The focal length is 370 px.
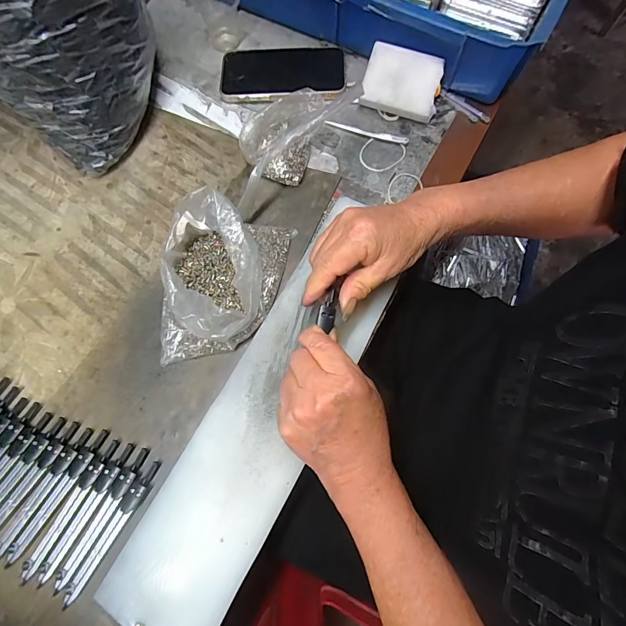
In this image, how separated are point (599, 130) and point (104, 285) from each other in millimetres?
1434

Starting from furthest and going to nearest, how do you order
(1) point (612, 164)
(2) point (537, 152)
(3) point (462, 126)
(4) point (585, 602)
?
(2) point (537, 152), (3) point (462, 126), (1) point (612, 164), (4) point (585, 602)

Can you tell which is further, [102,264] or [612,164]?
[102,264]

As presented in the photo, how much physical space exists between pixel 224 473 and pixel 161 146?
0.350 metres

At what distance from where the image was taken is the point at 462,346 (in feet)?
1.188

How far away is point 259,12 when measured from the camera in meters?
0.468

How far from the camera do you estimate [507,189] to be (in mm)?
301

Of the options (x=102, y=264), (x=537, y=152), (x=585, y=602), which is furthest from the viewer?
(x=537, y=152)

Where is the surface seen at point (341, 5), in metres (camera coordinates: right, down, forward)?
(0.030, -0.328, 0.396)

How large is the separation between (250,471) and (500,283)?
2.919ft

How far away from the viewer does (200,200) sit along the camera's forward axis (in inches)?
13.30

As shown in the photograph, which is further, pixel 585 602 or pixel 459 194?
pixel 459 194

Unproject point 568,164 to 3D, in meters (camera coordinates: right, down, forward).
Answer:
(0.207, -0.120, 0.301)

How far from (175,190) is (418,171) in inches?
10.34

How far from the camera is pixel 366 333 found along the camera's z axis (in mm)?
349

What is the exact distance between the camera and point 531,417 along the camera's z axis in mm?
219

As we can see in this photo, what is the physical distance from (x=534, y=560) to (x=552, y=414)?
0.246ft

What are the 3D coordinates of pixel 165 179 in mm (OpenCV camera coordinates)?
(-161, -145, 402)

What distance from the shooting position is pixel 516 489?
210 mm

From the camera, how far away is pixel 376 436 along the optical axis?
25.4 cm

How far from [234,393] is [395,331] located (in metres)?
0.221

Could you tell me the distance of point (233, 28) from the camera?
1.516 ft

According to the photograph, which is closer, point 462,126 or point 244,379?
point 244,379
